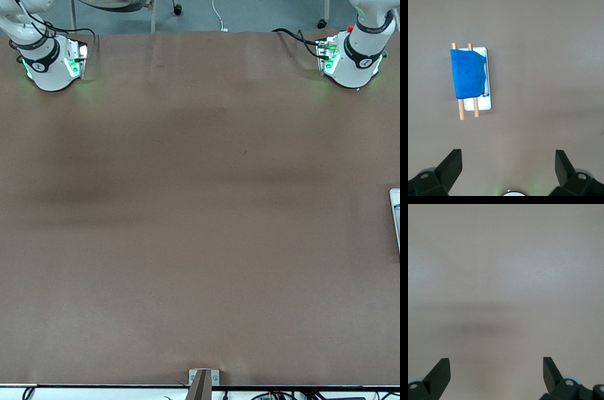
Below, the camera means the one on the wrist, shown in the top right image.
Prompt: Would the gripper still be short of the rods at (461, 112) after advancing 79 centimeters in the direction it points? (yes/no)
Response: No.

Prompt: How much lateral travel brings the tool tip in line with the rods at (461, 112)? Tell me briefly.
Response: The TCP must translate sideways to align with the rods at (461, 112), by 175 millimeters left.

